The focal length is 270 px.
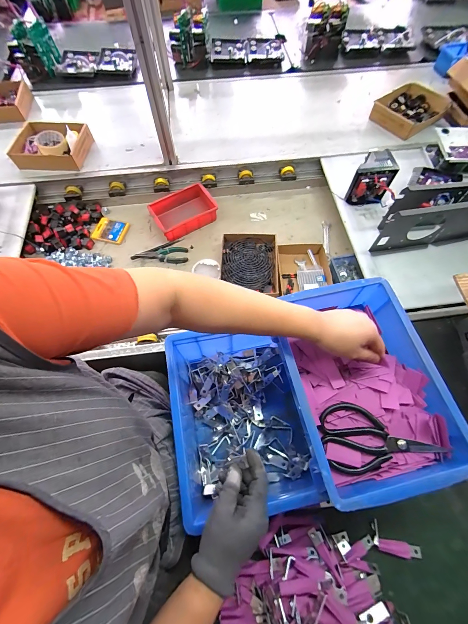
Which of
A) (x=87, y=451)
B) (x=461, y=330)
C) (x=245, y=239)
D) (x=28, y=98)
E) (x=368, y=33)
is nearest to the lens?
(x=87, y=451)

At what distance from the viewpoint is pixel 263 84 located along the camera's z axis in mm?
1140

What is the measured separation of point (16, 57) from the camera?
1055 mm

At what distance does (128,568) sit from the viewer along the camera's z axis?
0.241 meters

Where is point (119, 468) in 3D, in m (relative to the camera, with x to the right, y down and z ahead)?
(-0.108, 0.148, 0.250)

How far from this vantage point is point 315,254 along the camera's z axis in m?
0.823

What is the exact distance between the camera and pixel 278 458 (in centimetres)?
52.5

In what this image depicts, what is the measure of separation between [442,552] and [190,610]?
461 mm

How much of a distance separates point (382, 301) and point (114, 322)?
1.386ft

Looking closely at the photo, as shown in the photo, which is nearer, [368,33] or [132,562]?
[132,562]

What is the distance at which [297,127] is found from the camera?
105.1 cm

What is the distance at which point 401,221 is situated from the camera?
684 mm

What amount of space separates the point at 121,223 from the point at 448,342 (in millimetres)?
992

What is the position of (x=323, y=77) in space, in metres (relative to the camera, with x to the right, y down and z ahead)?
(0.374, -0.981, 1.115)

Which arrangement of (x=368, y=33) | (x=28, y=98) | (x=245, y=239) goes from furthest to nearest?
(x=368, y=33) → (x=28, y=98) → (x=245, y=239)

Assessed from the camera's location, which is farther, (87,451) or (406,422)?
(406,422)

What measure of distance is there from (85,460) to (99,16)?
85.42 inches

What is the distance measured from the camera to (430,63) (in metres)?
1.140

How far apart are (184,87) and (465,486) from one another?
62.27 inches

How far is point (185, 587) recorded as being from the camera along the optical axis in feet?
1.001

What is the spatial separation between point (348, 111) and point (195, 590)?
141.4 cm

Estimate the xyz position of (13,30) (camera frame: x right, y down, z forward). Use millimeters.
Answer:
(-830, -1057, 1000)
